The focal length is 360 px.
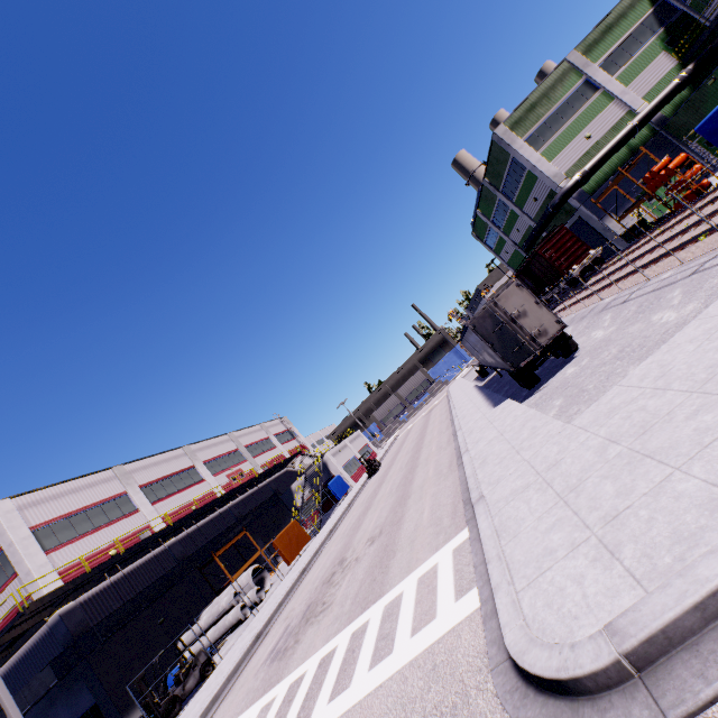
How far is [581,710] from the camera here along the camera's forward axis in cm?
312

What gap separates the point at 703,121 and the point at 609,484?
22700 mm

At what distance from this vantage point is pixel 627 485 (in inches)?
188

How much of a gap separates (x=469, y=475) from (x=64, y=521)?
89.5 feet

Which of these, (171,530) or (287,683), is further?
(171,530)

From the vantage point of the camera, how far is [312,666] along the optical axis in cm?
852

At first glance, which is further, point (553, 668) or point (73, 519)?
point (73, 519)

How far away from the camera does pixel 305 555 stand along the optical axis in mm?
23266

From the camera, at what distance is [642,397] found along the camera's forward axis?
253 inches

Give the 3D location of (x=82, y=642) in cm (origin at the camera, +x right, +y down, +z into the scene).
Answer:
(-1472, 1508, 1911)

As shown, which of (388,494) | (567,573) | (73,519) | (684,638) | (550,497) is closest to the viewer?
(684,638)

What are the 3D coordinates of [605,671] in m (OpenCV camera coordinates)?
(2.11, 2.67, 3.07)

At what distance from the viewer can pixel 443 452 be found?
18.0m

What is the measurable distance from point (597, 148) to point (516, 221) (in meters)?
11.8

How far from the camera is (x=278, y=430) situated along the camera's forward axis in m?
55.7

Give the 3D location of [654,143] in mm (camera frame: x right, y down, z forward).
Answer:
(23918, -17474, 29047)

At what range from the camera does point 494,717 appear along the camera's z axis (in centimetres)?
380

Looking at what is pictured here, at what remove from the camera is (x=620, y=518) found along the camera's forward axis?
14.3 feet

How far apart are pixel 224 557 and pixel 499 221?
47.4 m

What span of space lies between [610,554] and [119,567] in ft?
92.1

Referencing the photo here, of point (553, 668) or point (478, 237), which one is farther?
point (478, 237)

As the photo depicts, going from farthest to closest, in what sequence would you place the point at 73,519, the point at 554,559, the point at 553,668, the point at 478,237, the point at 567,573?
1. the point at 478,237
2. the point at 73,519
3. the point at 554,559
4. the point at 567,573
5. the point at 553,668

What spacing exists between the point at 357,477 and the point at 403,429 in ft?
79.1
